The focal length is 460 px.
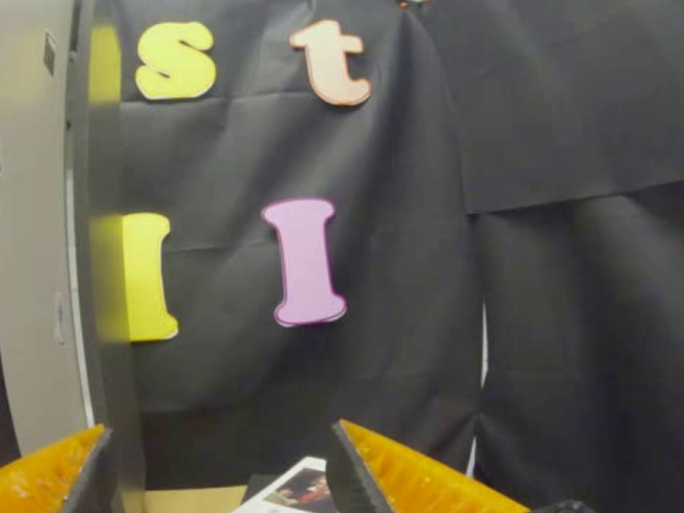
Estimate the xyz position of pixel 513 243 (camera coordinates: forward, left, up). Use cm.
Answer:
(91.8, -37.1, 3.0)

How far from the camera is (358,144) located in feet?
3.18

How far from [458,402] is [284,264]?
21.46 inches

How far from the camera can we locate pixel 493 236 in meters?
0.96

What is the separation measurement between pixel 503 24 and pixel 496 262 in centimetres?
59.0

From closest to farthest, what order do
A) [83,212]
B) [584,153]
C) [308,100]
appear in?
[83,212] < [584,153] < [308,100]

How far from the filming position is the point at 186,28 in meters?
0.92

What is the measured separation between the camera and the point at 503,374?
94.2 centimetres

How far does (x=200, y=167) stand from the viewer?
0.93 metres

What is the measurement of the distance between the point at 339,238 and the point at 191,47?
0.62 metres

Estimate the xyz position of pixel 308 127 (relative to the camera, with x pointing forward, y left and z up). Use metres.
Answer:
(0.965, 0.065, 0.325)

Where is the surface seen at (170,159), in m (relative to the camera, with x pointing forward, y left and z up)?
(0.902, 0.364, 0.243)

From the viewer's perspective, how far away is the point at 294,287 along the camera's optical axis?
3.003ft

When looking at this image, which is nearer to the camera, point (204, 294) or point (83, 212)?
point (83, 212)

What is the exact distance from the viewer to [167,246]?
0.89 meters

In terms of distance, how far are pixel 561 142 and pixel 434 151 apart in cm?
31.6

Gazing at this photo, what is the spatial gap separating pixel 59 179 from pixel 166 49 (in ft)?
2.44

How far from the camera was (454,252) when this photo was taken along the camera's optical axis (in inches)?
39.12

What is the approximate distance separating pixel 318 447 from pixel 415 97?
932 millimetres

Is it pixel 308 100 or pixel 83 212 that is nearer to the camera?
pixel 83 212

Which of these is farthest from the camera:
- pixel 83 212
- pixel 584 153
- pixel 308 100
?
pixel 308 100

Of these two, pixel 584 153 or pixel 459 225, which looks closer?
pixel 584 153

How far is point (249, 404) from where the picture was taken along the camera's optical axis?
89.3 cm
